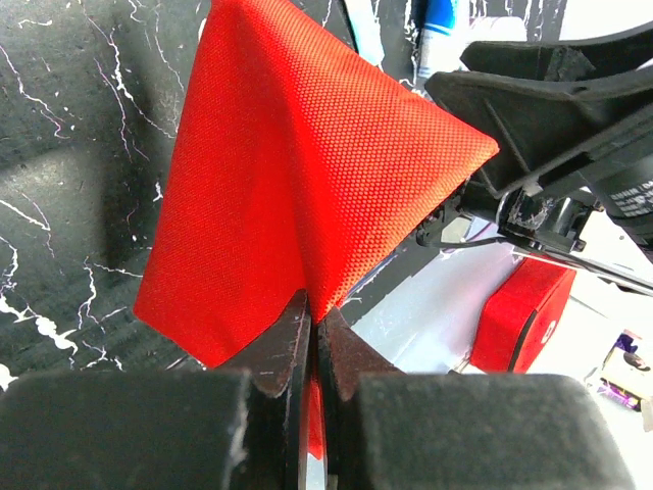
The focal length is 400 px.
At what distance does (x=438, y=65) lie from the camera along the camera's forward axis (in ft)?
1.155

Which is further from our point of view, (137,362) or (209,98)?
(137,362)

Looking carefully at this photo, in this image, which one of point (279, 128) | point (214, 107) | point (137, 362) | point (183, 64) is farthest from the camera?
point (137, 362)

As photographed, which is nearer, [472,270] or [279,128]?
[279,128]

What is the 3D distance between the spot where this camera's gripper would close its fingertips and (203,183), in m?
0.065

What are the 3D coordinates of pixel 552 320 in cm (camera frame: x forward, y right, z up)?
(87.5, 51.5, -15.9)

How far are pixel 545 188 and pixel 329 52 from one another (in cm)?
16.0

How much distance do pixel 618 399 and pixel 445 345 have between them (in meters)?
2.448

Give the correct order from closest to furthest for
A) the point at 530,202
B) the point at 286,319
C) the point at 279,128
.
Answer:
the point at 286,319 → the point at 279,128 → the point at 530,202

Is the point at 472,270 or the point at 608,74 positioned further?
the point at 472,270

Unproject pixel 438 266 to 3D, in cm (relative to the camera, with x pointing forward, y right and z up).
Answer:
(57.9, 17.2, -2.8)

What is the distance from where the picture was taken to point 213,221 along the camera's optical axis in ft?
0.537

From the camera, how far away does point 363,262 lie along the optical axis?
109mm

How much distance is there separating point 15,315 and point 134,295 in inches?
2.52

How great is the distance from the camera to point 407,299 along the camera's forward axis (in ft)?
1.815

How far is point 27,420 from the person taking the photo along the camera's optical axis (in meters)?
0.031

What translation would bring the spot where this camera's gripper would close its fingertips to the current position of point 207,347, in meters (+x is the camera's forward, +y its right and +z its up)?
(0.036, -0.050, -0.027)

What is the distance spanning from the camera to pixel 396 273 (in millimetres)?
497

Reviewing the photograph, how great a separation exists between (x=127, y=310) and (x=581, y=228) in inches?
17.42

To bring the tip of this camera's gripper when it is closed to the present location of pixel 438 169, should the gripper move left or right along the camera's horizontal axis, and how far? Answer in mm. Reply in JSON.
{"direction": "right", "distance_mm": 36}

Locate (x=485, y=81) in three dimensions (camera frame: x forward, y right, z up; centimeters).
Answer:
(21.6, 9.0, 9.1)

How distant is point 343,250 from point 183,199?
0.089m

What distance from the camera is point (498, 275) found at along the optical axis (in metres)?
0.797

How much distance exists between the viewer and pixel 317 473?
53.9cm

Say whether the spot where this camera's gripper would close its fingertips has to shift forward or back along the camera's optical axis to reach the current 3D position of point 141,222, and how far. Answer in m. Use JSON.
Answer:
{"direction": "forward", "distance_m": 0.097}

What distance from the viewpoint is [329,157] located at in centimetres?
11.7

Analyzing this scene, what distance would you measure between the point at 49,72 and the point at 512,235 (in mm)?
452
